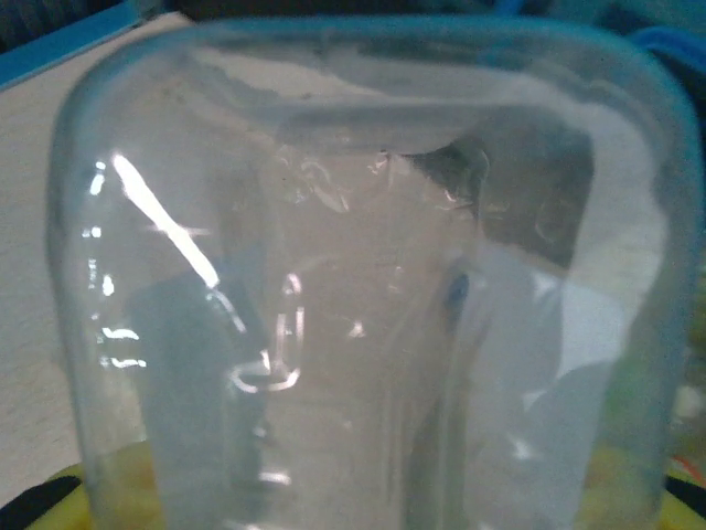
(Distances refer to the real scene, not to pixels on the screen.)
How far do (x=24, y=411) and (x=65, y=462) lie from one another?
6.3 centimetres

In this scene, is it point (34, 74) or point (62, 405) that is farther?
point (34, 74)

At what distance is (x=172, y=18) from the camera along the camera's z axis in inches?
27.07

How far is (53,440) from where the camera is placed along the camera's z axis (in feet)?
1.27

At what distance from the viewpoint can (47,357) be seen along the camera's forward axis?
420 millimetres

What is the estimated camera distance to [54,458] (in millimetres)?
382

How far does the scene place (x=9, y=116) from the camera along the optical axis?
0.54 m

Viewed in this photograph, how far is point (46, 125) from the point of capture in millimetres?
546

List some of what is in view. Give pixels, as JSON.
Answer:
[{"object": "clear bottle", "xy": [364, 310]}]

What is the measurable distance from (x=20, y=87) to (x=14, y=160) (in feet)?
0.41

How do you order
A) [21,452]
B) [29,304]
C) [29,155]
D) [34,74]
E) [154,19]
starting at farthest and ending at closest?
[154,19] → [34,74] → [29,155] → [29,304] → [21,452]

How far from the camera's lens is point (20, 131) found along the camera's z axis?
53.5 centimetres

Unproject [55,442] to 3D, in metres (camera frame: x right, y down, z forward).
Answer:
(-0.272, 0.157, 0.388)

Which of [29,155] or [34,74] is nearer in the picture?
[29,155]

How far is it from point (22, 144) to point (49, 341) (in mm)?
270

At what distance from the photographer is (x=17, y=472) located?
37.3 centimetres

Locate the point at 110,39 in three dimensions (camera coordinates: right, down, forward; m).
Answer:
(-0.367, -0.346, 0.642)

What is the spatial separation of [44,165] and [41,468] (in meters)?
0.35
